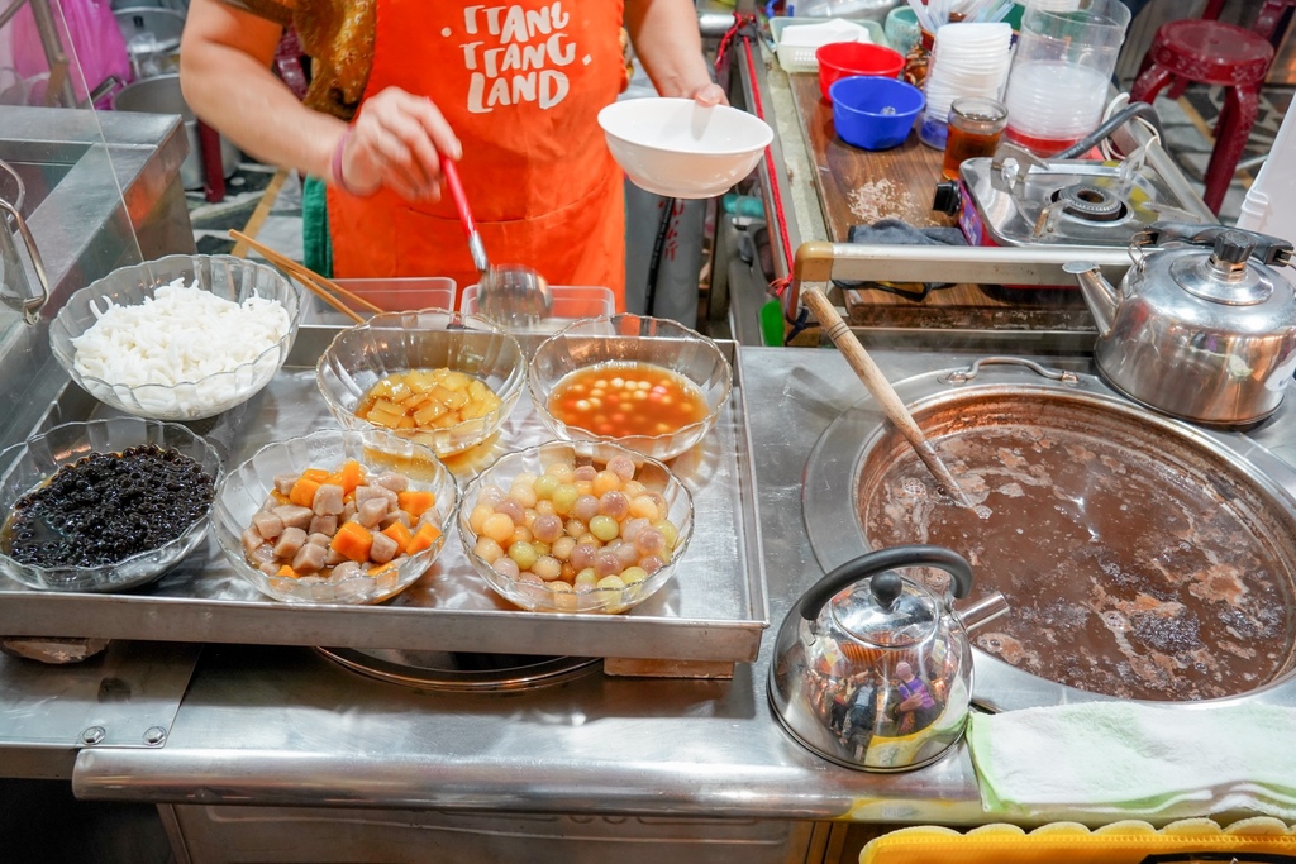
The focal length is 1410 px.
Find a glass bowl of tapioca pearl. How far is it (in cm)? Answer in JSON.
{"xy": [577, 528], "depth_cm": 120.6}
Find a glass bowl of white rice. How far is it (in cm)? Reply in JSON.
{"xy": [179, 335], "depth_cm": 135.4}
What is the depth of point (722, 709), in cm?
118.0
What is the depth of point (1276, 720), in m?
1.156
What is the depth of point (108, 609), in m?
1.141
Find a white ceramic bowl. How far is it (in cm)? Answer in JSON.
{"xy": [684, 146], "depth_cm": 156.2}
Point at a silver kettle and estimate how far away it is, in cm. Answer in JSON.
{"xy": [878, 662], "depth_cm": 110.5}
